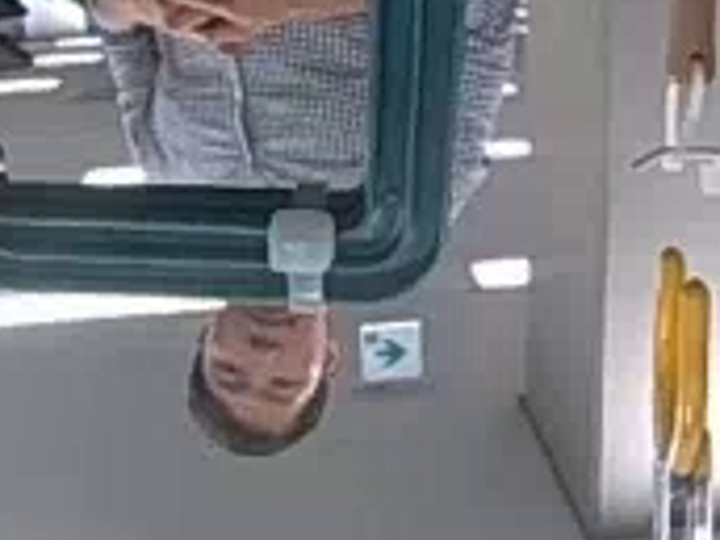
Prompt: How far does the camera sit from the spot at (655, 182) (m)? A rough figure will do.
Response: Approximately 2.15 metres.

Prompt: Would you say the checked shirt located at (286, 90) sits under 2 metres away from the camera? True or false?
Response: True.

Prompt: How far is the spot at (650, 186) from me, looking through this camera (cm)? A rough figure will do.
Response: Approximately 216 centimetres.

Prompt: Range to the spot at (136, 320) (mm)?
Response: Approximately 3839 millimetres.

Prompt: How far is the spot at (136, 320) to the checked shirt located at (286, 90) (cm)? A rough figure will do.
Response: Approximately 306 centimetres.

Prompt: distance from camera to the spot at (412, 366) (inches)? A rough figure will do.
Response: Approximately 137 inches.

